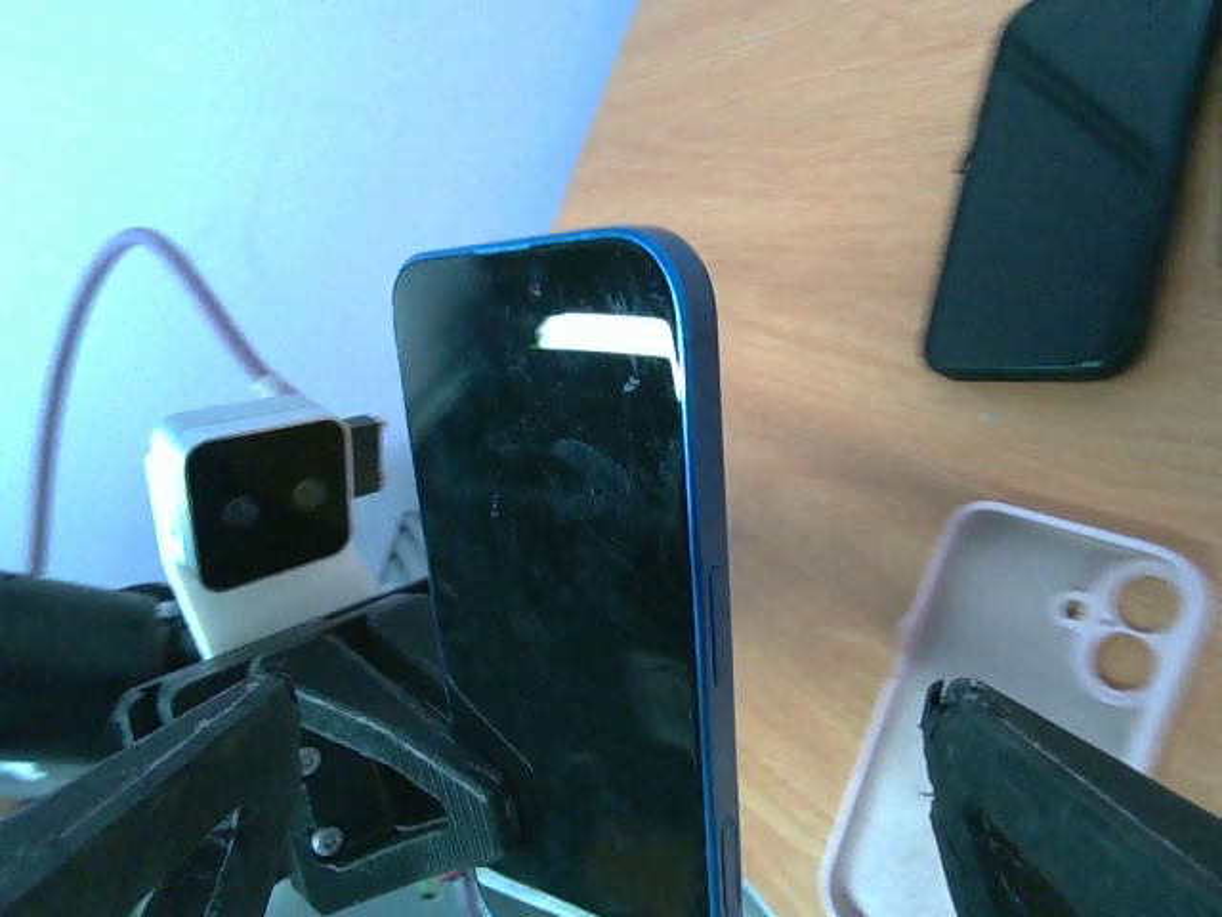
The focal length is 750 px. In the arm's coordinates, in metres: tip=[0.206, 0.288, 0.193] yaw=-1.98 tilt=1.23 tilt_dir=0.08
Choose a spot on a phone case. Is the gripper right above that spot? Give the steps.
Phone case: pixel (1011, 669)
Where the gripper would land: (1194, 804)
Offset right in the picture ≈ -0.035 m
Offset up in the picture ≈ 0.041 m
Picture right, in the arm's axes = (cos(yaw), sin(yaw)) = (cos(-1.98), sin(-1.98)) = (-0.398, -0.917)
Picture up, in the arm's axes = (-sin(yaw), cos(yaw)) = (0.917, -0.398)
Move = offset right × picture right + offset up × picture up = -0.035 × (-0.398, -0.917) + 0.041 × (0.917, -0.398) = (0.052, 0.016) m
New position = tip + move = (0.206, 0.288) + (0.052, 0.016) = (0.258, 0.304) m
Distance to move = √(0.052² + 0.016²) = 0.054 m
Lined up (within 0.02 m)? 0.054 ≥ 0.02, so no
